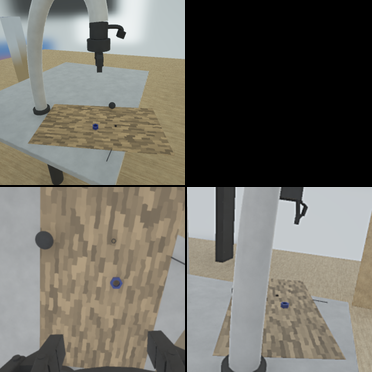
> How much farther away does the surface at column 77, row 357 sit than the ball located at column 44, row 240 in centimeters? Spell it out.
ten centimetres
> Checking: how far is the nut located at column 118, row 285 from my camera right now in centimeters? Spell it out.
thirty-eight centimetres
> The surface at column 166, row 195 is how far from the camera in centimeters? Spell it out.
thirty-four centimetres
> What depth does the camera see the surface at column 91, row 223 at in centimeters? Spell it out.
thirty-seven centimetres
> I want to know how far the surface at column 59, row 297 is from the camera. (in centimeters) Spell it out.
forty-one centimetres
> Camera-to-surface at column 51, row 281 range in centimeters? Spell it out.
forty centimetres
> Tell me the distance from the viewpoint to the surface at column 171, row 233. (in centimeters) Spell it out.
thirty-six centimetres
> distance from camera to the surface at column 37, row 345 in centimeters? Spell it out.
forty-five centimetres
